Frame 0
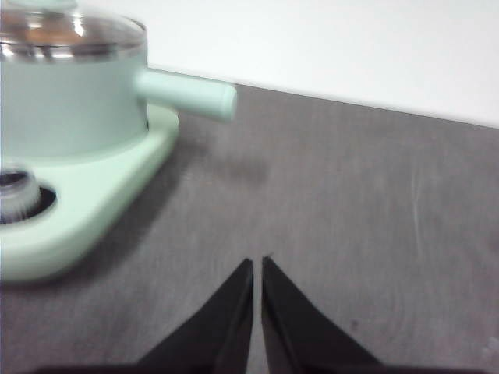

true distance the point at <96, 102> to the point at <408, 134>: 49 cm
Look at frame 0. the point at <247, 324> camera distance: 10 cm
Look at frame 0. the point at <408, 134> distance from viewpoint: 58 cm
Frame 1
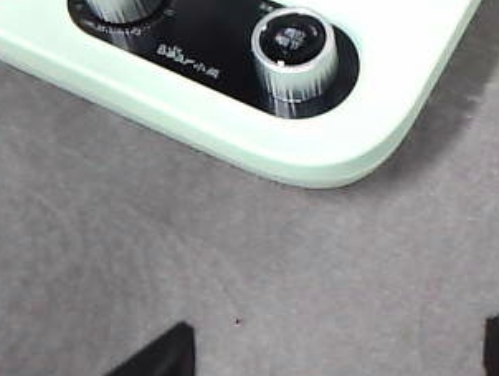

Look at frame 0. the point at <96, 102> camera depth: 27 cm
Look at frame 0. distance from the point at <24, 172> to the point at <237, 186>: 20 cm
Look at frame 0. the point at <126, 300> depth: 24 cm
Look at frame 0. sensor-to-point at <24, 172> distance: 23 cm
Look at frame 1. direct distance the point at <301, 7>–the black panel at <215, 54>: 4 cm
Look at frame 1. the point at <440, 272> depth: 32 cm
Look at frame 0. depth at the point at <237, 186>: 38 cm
